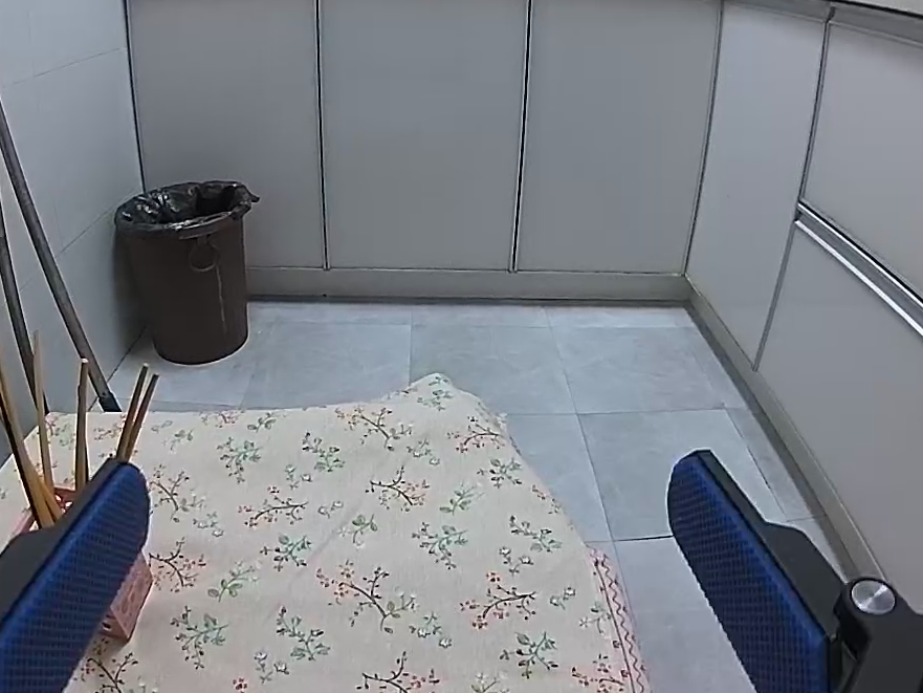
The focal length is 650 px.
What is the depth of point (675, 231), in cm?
134.1
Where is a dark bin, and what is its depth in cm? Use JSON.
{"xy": [185, 246], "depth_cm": 109.7}
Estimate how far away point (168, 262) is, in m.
1.110
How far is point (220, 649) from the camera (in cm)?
41.9
